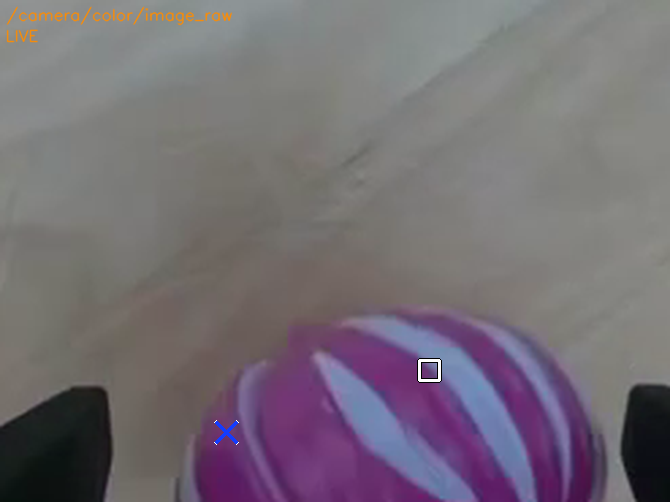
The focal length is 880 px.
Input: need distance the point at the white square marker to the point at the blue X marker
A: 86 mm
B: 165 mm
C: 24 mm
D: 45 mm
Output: C
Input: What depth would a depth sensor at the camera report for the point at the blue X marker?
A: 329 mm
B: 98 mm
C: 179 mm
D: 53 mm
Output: B
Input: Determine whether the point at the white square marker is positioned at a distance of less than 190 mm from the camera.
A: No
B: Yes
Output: B
